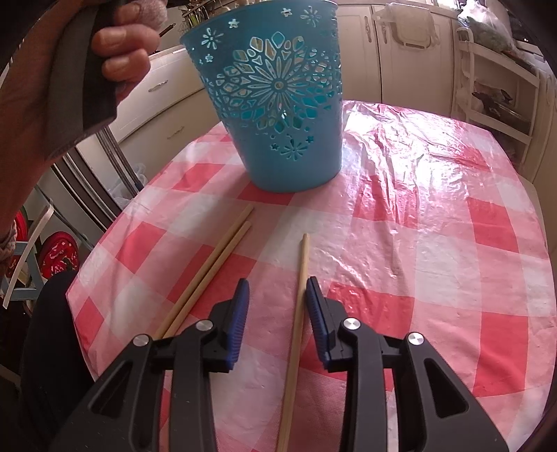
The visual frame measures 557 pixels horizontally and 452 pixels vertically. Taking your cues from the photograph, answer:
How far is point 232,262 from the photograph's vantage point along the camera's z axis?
0.507ft

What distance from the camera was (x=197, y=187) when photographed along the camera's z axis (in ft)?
0.768

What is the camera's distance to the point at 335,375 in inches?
3.54

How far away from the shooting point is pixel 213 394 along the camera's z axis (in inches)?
3.64

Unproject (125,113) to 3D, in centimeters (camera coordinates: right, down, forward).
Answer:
(-77.6, -60.5, 75.0)

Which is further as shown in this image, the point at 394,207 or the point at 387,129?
the point at 387,129

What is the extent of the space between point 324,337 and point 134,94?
49.86 inches

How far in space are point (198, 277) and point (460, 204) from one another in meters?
0.227

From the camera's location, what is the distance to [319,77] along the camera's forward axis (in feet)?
0.373

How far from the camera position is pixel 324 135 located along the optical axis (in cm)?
15.2

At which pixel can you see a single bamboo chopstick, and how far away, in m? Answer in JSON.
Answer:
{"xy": [300, 289], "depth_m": 0.128}

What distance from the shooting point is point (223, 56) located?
0.095 m

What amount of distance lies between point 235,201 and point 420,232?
0.535ft

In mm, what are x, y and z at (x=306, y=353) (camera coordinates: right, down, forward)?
(15, 66, 102)

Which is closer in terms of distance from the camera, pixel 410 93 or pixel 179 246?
pixel 179 246

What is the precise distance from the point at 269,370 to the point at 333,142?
6.80 inches

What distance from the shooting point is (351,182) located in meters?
0.184

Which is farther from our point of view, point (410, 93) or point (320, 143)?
point (410, 93)

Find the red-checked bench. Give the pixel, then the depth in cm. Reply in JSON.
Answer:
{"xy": [418, 243], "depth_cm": 12.7}
